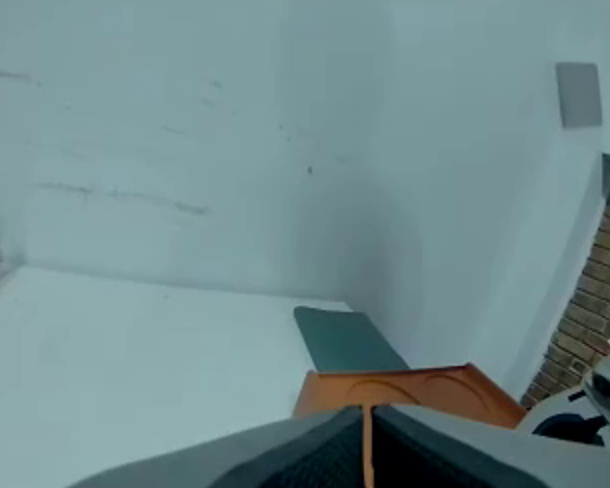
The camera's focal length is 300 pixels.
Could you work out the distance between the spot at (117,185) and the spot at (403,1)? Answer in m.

0.641

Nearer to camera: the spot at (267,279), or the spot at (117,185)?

spot at (117,185)

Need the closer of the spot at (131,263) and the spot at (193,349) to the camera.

spot at (193,349)

